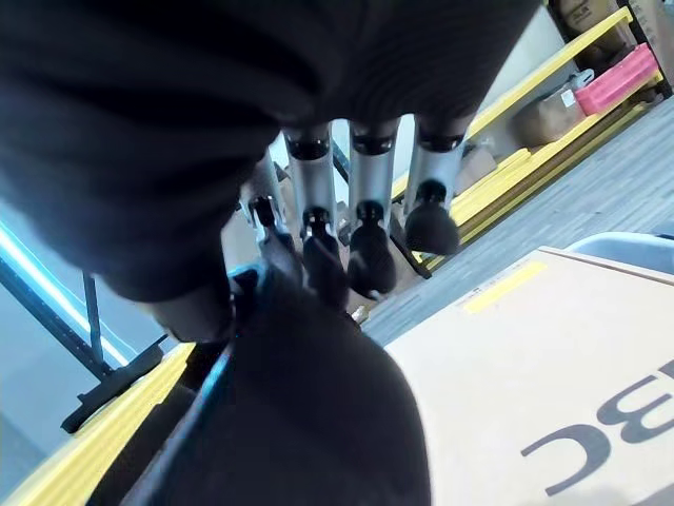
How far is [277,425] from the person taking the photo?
6.8 cm

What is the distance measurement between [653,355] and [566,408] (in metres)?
0.07

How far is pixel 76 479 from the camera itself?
0.37 meters

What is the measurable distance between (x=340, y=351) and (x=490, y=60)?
7.4 cm

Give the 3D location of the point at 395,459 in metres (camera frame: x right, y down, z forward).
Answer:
(0.016, 0.041, 0.073)

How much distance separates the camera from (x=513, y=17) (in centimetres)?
7.9

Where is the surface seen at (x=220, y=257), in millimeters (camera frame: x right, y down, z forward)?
(-24, -3, 81)

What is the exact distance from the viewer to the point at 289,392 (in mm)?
72

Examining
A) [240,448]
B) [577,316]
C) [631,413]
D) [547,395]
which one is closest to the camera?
[240,448]

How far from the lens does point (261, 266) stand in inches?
3.71

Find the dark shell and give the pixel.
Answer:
(306,422)

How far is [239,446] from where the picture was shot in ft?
0.21

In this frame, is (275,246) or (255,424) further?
(275,246)

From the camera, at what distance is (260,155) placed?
7.2 cm

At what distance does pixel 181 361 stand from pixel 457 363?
54.1 cm

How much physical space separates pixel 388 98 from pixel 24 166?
0.263ft

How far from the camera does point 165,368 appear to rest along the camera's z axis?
0.63 meters

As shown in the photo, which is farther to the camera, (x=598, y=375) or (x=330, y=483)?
(x=598, y=375)
